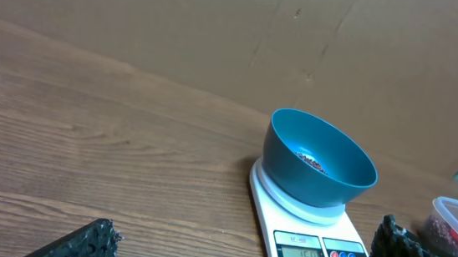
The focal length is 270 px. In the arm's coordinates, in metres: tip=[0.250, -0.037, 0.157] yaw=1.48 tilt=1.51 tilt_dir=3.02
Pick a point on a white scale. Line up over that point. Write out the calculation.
White scale: pixel (318, 255)
Spot straight below the gripper: below the picture
Gap right in the picture ≈ 0.163 m
Gap up in the picture ≈ 0.143 m
Picture right, in the arm's axes = (cos(yaw), sin(yaw)) = (cos(1.48), sin(1.48)) = (0.091, 0.996)
Picture up, in the arm's axes = (-sin(yaw), cos(yaw)) = (-0.996, 0.091)
Move = gap right · picture right + gap up · picture up = 0.163 · (0.091, 0.996) + 0.143 · (-0.996, 0.091) = (-0.128, 0.175) m
Target = tip + move = (0.250, -0.037) + (-0.128, 0.175) = (0.122, 0.138) m
Distance to move = √((-0.128)² + 0.175²) = 0.217 m
Already lined up (within 0.02 m)? 0.217 ≥ 0.02, so no
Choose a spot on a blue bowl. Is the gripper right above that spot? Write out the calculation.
Blue bowl: pixel (301, 134)
Spot straight below the gripper: below the picture
Gap right in the picture ≈ 0.141 m
Gap up in the picture ≈ 0.332 m
Picture right, in the arm's axes = (cos(yaw), sin(yaw)) = (cos(1.48), sin(1.48)) = (0.091, 0.996)
Picture up, in the arm's axes = (-sin(yaw), cos(yaw)) = (-0.996, 0.091)
Move = gap right · picture right + gap up · picture up = 0.141 · (0.091, 0.996) + 0.332 · (-0.996, 0.091) = (-0.318, 0.171) m
Target = tip + move = (0.250, -0.037) + (-0.318, 0.171) = (-0.068, 0.134) m
Distance to move = √((-0.318)² + 0.171²) = 0.361 m
Lined up (within 0.02 m)? 0.361 ≥ 0.02, so no
